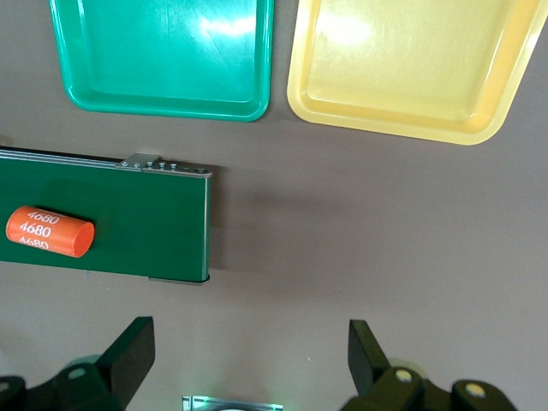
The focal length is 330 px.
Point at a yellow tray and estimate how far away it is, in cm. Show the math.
Location: (402, 69)
Edges: (288, 72), (524, 72)
Size in the image = 524 - 288 = 236 px
Physical size ≈ 26.8 cm
Depth = focal length × physical size / size in the image = 330 × 26.8 / 236 = 37.5 cm
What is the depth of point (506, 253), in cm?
49.3
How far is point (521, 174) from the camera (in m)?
0.44
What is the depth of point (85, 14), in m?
0.39
